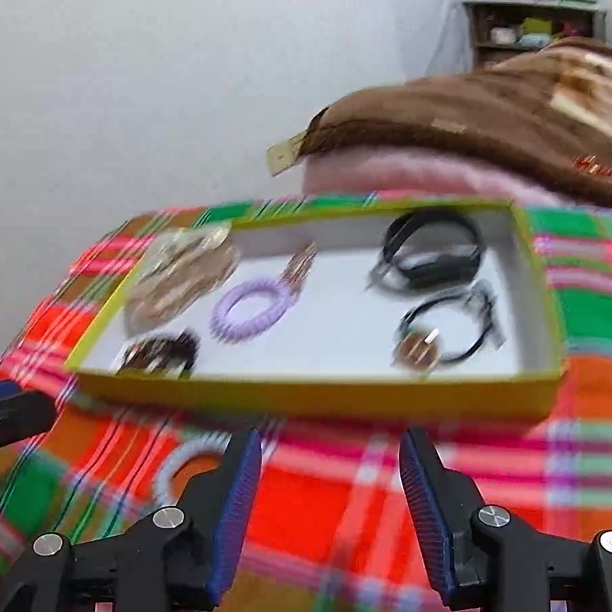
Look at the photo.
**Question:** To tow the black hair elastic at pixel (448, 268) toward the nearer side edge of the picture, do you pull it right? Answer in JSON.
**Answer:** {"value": "yes"}

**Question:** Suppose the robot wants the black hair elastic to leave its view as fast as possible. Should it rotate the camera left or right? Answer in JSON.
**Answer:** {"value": "left"}

